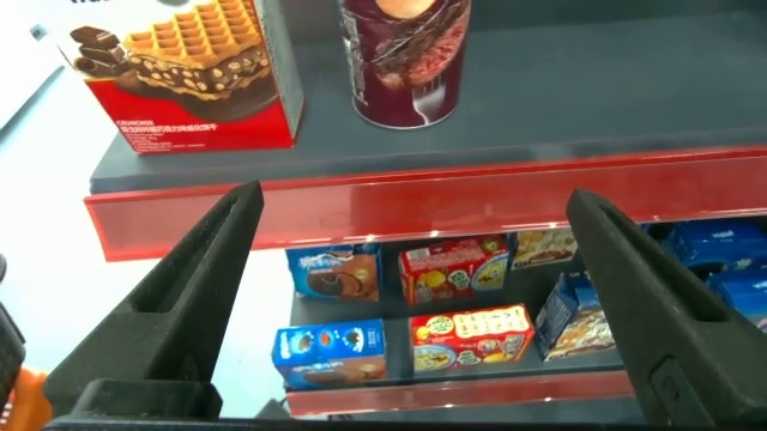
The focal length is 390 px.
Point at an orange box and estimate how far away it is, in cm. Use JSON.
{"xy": [461, 339], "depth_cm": 45.6}
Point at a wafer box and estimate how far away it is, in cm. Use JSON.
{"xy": [185, 64], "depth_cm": 17.2}
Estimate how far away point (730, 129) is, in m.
0.203
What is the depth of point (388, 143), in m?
0.208
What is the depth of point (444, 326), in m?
0.466
